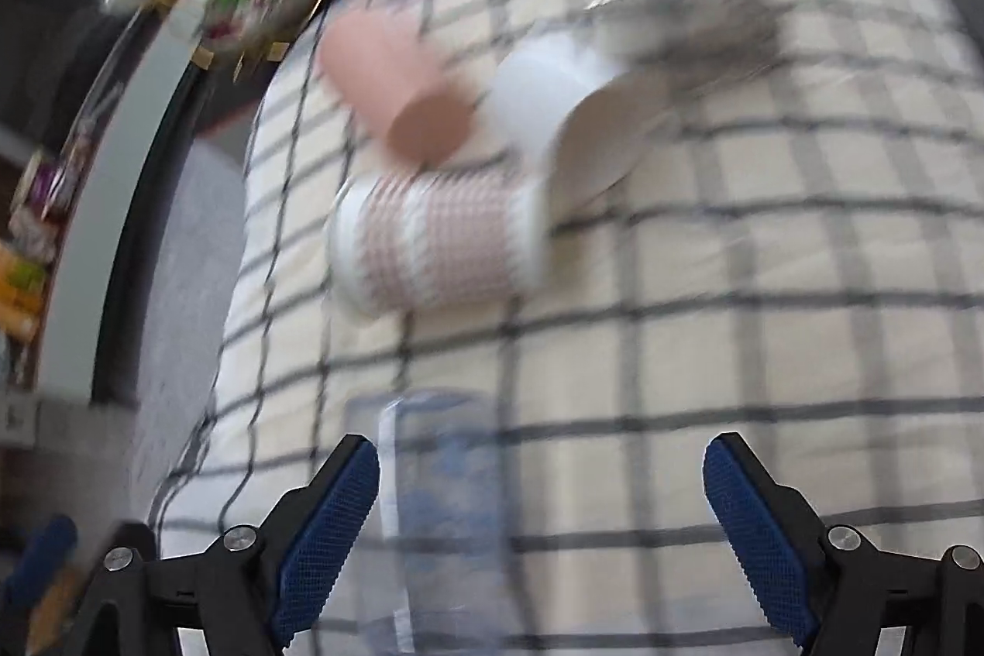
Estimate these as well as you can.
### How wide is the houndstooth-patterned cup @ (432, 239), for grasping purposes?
~6.0 cm.

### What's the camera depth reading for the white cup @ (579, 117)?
~18.6 cm.

